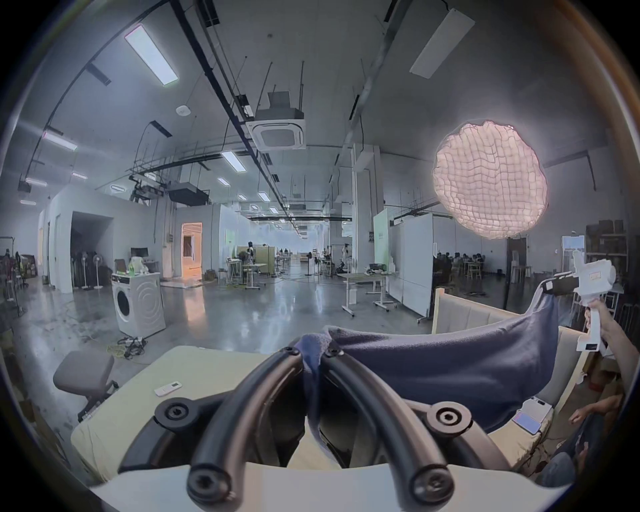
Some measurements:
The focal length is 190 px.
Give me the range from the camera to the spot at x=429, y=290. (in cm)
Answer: 273
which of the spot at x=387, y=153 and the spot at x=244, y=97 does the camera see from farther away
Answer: spot at x=387, y=153
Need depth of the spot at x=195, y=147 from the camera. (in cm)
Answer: 500
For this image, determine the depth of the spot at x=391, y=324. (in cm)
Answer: 273
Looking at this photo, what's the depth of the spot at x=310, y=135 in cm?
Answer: 551
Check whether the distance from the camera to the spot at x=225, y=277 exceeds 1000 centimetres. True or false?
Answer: false
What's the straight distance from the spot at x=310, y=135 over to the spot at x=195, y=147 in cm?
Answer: 412
